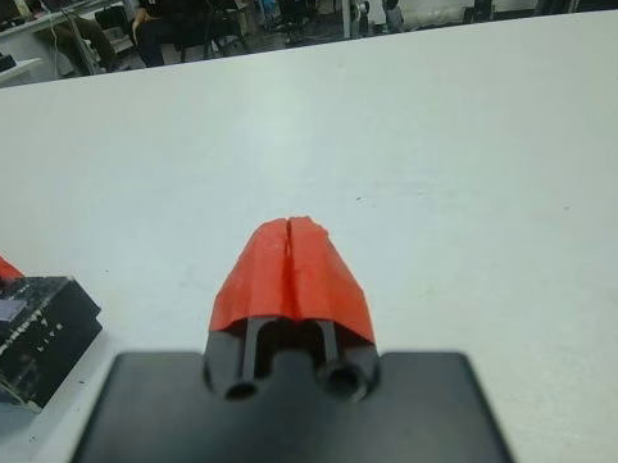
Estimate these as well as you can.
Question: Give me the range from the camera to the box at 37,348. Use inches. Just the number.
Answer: 6.1

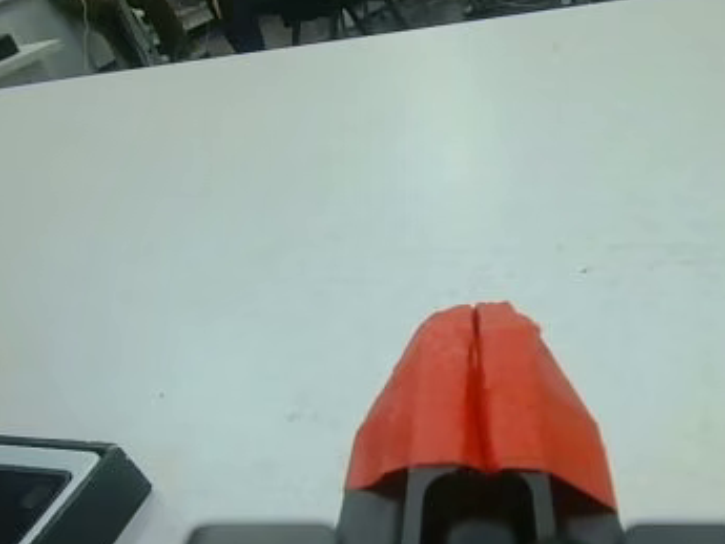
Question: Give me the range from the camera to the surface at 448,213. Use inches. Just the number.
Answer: 12.8

